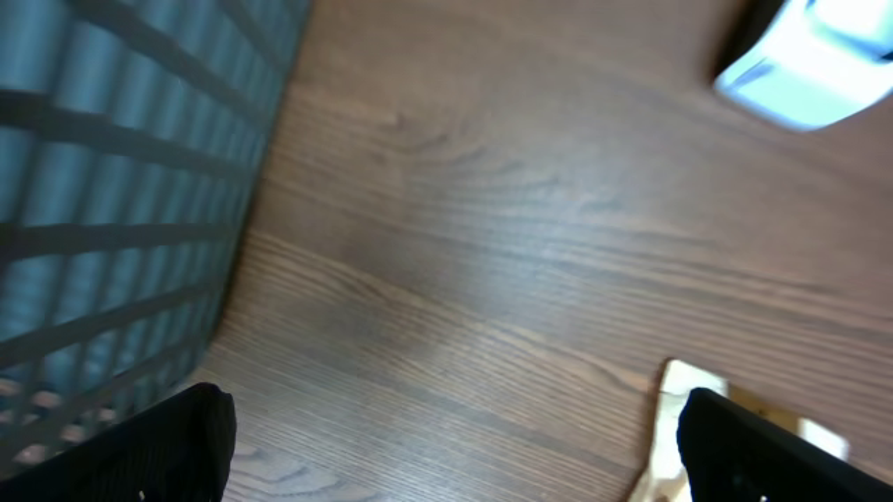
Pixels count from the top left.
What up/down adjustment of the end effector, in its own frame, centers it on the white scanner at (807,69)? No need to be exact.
51 millimetres up.
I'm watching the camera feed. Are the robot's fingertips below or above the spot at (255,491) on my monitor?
Above.
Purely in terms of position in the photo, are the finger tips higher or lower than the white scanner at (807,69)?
Lower.
